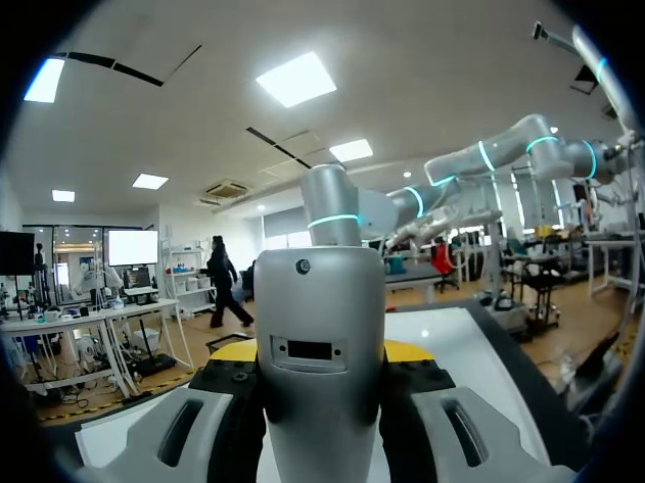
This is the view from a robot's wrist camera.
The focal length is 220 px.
Q: Could you work out the distance between the point at x=193, y=298 and the point at x=443, y=242, in meters? Leave out the unit.
A: 5.38
Q: Where along the depth axis is the point at x=443, y=242, counting from the camera, in meters? Leave out the unit.
A: 3.66
Q: Camera-to-point at x=210, y=142 range, in meters? Leave out the unit.
A: 2.36
Q: In terms of depth, which comes first from the camera: the point at x=371, y=167 or the point at x=276, y=138?
A: point at x=276, y=138
Q: Would you say the point at x=193, y=298 or the point at x=236, y=79 is farther from the camera?
A: point at x=193, y=298
Q: What's the depth to the point at x=406, y=299, in meters? Leave out the unit.
A: 3.26
